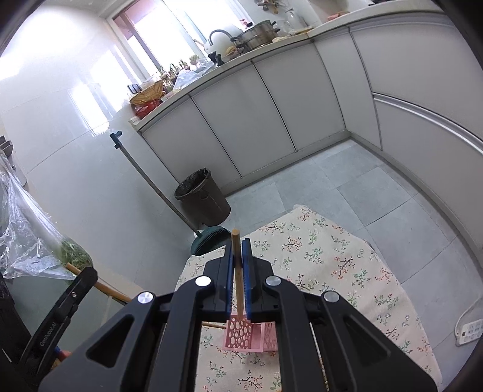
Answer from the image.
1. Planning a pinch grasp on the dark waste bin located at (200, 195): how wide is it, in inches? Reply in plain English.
Side to side, the width of the dark waste bin located at (200, 195) is about 8.9 in.
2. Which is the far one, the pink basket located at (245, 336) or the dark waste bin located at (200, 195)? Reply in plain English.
In this photo, of the pink basket located at (245, 336) and the dark waste bin located at (200, 195), the more distant one is the dark waste bin.
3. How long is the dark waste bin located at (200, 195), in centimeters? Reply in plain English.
In real life, the dark waste bin located at (200, 195) is about 37.3 cm long.
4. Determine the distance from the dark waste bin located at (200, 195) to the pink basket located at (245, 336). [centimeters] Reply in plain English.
A string stretched from the dark waste bin located at (200, 195) to the pink basket located at (245, 336) would measure 81.6 cm.
